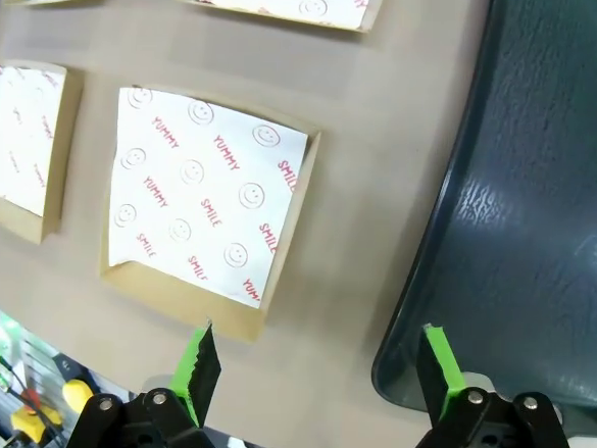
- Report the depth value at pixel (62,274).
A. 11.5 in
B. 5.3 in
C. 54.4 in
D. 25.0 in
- A.
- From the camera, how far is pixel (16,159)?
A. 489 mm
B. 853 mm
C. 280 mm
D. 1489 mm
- C.
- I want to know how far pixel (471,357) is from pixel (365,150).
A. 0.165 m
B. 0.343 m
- A.
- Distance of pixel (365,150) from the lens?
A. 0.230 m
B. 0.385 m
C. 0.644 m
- A.
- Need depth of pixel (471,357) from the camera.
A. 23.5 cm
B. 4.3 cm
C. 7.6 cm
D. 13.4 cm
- A.
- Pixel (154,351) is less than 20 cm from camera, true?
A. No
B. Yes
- A.
